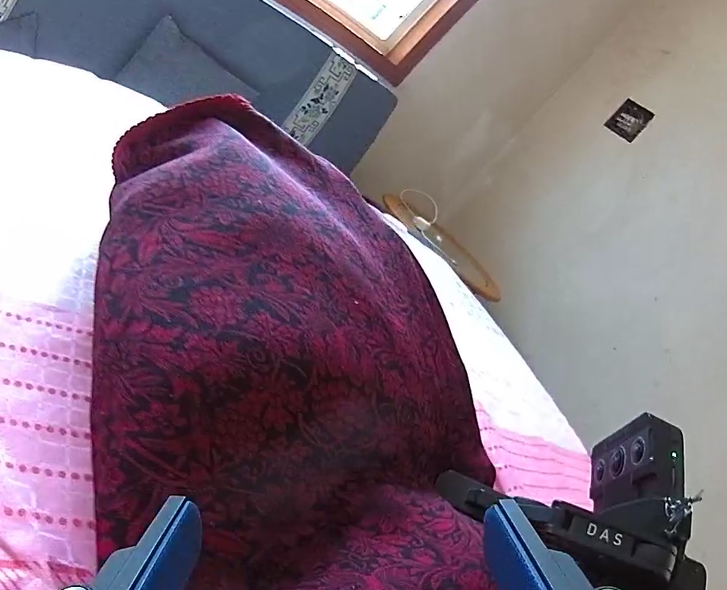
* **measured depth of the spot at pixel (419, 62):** 1.67 metres
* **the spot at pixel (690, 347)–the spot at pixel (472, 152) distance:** 1.24 metres
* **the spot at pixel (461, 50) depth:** 1.69 metres
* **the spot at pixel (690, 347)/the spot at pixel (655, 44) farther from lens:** the spot at pixel (655, 44)
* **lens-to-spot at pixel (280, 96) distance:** 1.31 metres
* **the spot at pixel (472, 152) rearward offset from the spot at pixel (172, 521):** 1.97 metres
